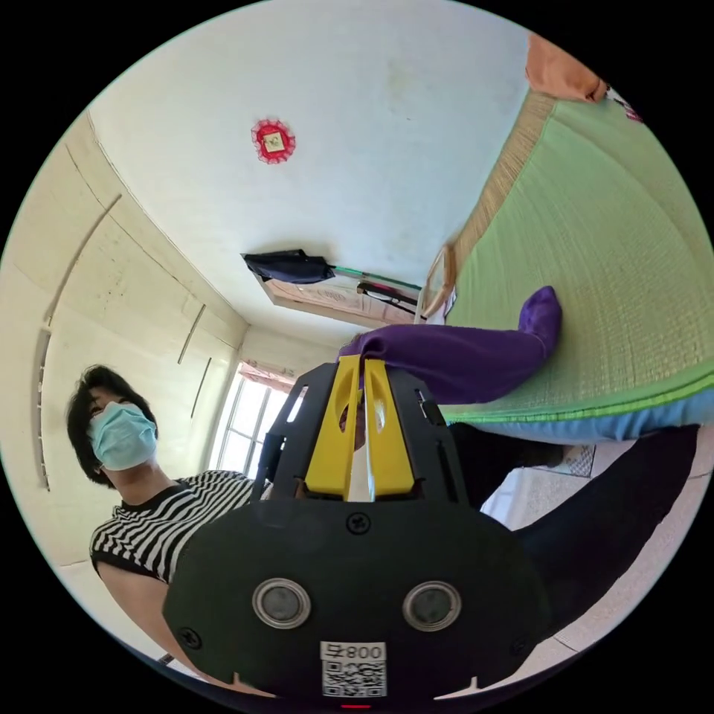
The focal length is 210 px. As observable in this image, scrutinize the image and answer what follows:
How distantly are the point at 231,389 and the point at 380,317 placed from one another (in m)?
3.524

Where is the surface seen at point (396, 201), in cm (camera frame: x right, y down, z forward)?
(22.0, -101.0, 105.9)

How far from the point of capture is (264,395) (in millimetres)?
4206

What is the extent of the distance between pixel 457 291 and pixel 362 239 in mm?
837

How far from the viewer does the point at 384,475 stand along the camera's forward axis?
0.209 ft

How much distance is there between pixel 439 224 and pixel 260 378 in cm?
407.9

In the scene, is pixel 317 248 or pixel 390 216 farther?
pixel 317 248

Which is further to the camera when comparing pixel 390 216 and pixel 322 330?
pixel 322 330

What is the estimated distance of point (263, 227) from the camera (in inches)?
57.56

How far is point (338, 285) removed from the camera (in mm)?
2136

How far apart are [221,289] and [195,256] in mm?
863

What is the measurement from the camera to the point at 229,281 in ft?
8.205

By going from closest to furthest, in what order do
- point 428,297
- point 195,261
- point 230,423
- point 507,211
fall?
point 507,211, point 428,297, point 195,261, point 230,423

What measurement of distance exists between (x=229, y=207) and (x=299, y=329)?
2732mm

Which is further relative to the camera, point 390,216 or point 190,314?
point 190,314

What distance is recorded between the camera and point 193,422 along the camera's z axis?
322.0cm

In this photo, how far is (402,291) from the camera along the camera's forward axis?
1897 millimetres

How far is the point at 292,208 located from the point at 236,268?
1.379 meters

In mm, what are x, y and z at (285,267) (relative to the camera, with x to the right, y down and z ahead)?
(-712, -909, 1761)

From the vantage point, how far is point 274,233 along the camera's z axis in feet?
5.013

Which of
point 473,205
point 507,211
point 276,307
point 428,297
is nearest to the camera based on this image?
point 507,211

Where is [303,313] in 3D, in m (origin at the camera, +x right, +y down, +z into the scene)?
(-0.900, -0.801, 3.142)

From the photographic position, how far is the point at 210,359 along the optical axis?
3.311m
